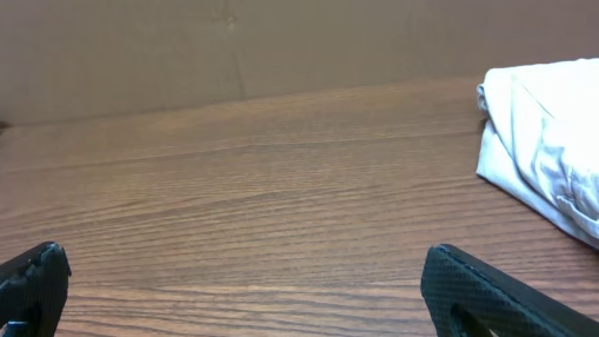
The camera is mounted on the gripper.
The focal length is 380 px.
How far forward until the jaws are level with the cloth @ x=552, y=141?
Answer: 0.204 m
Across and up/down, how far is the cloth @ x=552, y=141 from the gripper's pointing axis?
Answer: 0.249 m right / 0.070 m down
